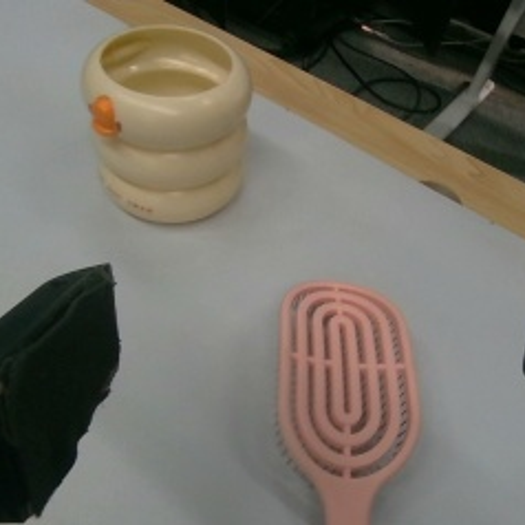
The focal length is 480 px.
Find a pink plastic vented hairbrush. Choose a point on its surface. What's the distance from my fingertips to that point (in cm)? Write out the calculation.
Where the fingertips would meet: pixel (310, 292), depth ~ 11.2 cm
Pink plastic vented hairbrush: pixel (349, 398), depth ~ 24.5 cm
Ahead = object depth - fingertip depth = 24.5 - 11.2 = 13.3 cm
Right of the fingertips ~ 3.0 cm
Down from the fingertips ~ 6.2 cm
Total distance = sqrt(ahead**2 + right**2 + down**2) = sqrt(13.3**2 + 3.0**2 + 6.2**2) = 15.0 cm
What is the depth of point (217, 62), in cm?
30.9
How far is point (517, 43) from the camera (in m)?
1.766
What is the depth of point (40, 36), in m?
0.457
